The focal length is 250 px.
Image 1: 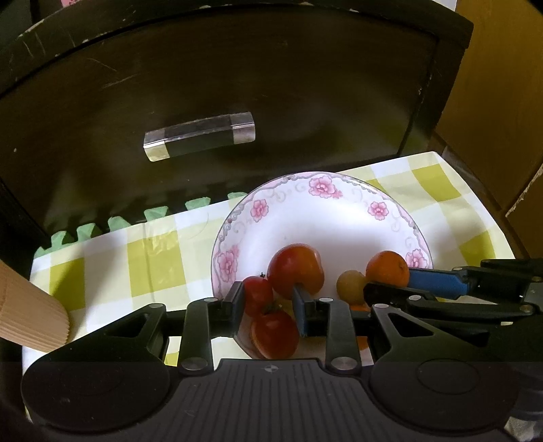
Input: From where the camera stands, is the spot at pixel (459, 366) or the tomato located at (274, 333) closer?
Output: The spot at pixel (459, 366)
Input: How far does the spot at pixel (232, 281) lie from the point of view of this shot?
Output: 7.6 in
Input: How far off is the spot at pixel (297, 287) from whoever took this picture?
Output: 5.8 in
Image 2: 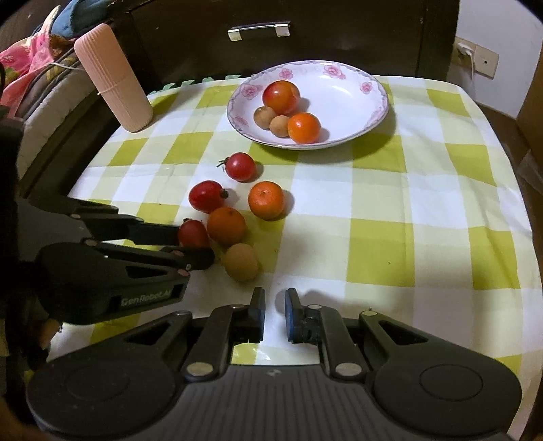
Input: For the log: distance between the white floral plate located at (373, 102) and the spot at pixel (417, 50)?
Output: 5.2 in
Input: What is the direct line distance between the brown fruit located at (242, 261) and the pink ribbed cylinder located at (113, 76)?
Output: 12.2 in
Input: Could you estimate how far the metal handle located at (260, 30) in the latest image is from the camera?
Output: 10.4 in
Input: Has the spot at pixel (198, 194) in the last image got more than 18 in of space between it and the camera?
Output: No
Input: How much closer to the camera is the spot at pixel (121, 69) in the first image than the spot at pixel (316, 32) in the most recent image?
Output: 5.3 in
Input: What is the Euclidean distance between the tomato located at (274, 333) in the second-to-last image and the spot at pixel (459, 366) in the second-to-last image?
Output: 4.4 in
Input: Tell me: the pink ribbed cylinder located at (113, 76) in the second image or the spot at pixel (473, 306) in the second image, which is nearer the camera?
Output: The spot at pixel (473, 306) in the second image
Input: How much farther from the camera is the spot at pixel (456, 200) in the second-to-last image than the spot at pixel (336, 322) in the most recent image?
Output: 6.6 in
